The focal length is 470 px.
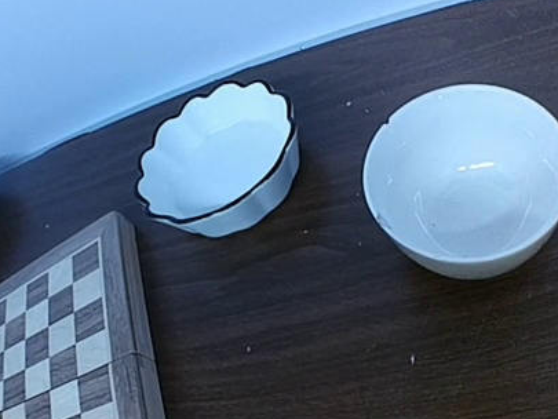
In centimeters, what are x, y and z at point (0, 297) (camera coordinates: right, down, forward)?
(-27.3, 8.6, 39.8)

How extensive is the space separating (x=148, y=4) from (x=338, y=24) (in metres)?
0.198

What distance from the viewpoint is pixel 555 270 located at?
24.3cm

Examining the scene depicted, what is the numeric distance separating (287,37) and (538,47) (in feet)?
0.832

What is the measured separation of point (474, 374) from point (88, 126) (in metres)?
0.519

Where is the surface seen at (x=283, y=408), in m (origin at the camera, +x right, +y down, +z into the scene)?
(0.004, 0.120, 0.265)

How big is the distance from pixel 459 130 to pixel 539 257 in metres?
0.091

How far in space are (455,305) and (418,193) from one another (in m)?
0.070

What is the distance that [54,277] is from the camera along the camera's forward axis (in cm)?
37.8

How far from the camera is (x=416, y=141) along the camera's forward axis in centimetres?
27.1

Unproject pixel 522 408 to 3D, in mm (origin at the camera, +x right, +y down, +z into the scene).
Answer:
(132, 103, 211)

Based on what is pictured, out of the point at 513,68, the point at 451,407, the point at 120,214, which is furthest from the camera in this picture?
the point at 120,214

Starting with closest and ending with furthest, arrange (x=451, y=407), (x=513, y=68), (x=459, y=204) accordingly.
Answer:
(x=451, y=407) < (x=459, y=204) < (x=513, y=68)

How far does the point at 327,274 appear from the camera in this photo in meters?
0.306

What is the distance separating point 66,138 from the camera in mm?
569

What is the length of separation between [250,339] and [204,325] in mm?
39

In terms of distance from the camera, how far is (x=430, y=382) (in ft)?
0.789

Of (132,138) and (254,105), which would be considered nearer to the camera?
(254,105)

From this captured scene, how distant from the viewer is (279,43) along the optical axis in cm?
48.0

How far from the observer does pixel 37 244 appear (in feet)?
1.505

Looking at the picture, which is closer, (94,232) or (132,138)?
(94,232)

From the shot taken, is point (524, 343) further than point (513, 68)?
No

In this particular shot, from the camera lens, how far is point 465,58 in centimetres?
36.2
